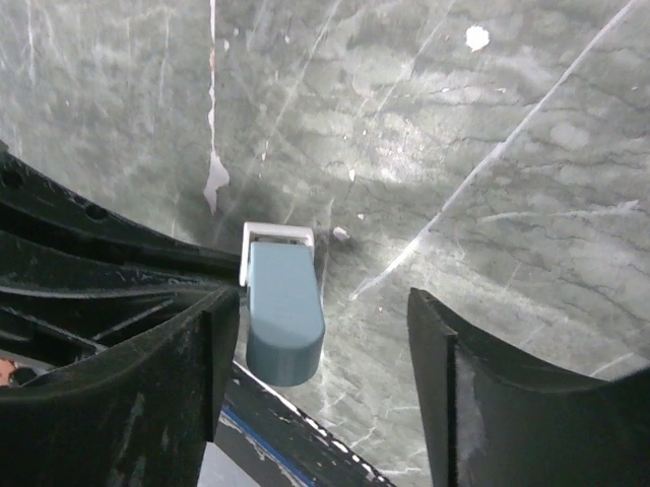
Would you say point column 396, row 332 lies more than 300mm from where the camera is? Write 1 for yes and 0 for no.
0
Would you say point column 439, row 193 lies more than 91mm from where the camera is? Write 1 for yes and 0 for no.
1
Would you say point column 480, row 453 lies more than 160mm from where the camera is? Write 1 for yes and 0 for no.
0
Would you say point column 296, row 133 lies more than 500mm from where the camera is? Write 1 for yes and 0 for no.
0
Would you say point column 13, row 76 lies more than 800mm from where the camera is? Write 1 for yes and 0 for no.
0
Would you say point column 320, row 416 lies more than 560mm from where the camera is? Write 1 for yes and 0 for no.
0
